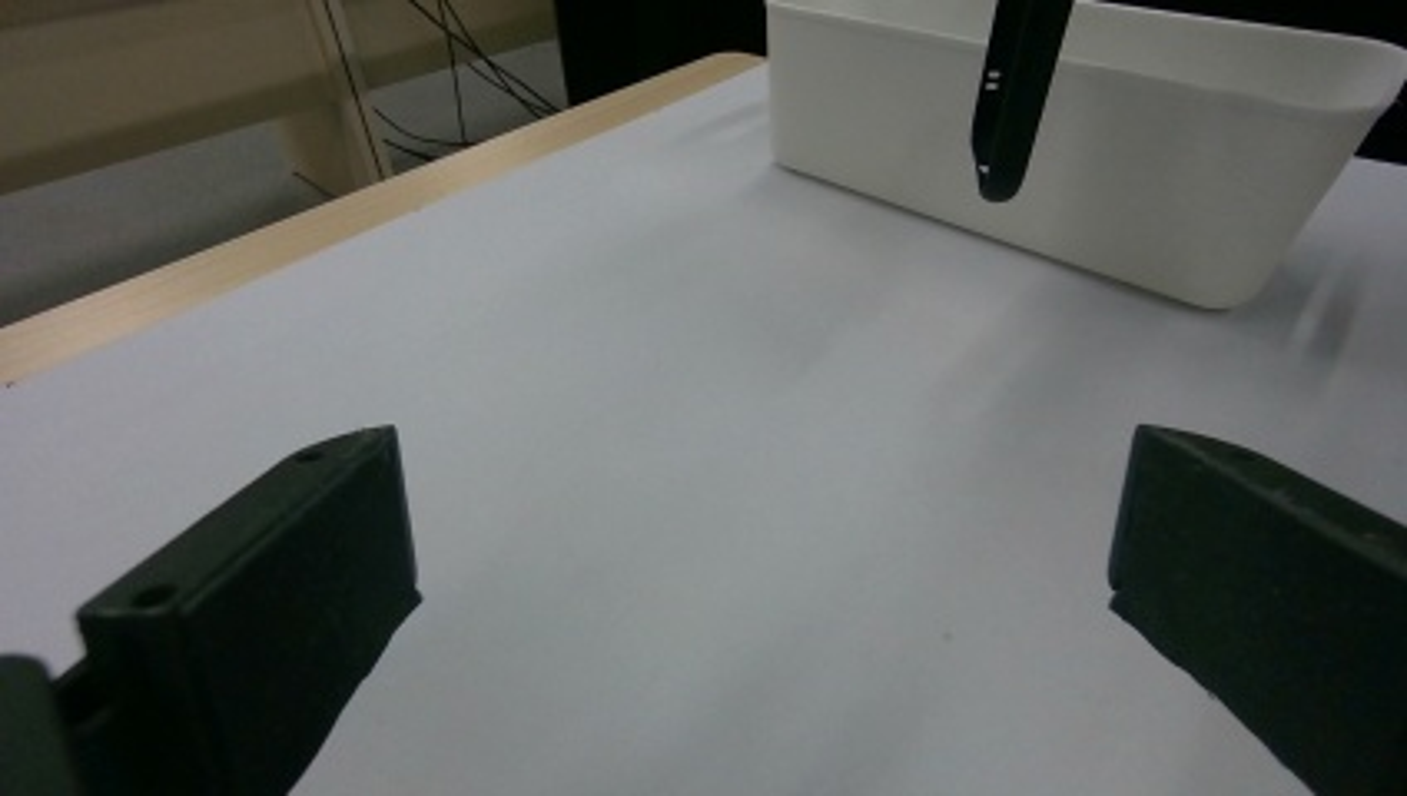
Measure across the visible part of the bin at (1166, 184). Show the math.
Physical size ~ 26.3 cm
Edge pixels: (769, 115), (1337, 173)
Apparent size = sqrt((1337 - 769)**2 + (173 - 115)**2) = 571 px
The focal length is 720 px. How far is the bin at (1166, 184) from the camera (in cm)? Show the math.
Distance from the camera = focal length * physical size / apparent size = 720 * 26.3 / 571 = 33.2 cm
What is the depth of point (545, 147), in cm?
51.7
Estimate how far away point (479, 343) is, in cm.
31.9
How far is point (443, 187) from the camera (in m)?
0.476
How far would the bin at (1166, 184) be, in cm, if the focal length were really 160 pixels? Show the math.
Distance from the camera = focal length * physical size / apparent size = 160 * 26.3 / 571 = 7.4 cm
